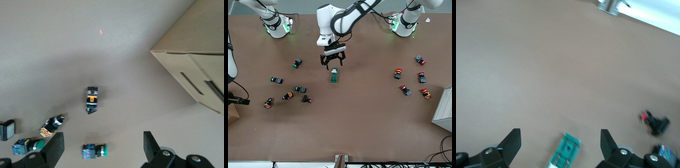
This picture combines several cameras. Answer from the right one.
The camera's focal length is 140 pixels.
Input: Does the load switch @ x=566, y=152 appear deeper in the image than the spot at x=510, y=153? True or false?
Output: true
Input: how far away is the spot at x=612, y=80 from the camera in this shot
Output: The depth is 416 millimetres.
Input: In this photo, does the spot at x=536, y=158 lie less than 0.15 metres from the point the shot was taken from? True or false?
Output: false
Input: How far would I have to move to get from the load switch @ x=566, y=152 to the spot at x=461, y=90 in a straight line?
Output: Estimated: 317 millimetres.
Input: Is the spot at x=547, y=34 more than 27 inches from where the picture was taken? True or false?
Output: false
